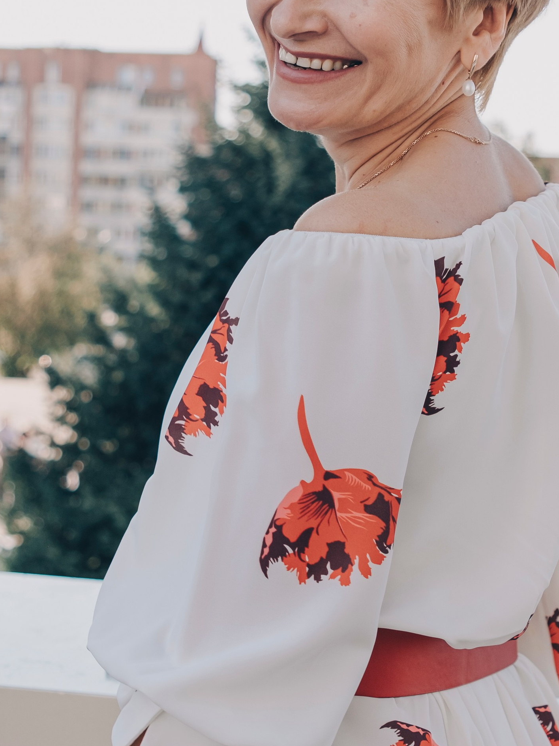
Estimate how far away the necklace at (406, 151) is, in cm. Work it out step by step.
Endpoints: (355, 188), (491, 141)
Physical size: about 9.7 cm
Size in pixels = sqrt((491 - 355)^2 + (188 - 141)^2) = 144 px
Focal length: about 1770 px
Depth = focal length * physical size / size in pixels = 1770 * 9.7 / 144 = 119.2 cm
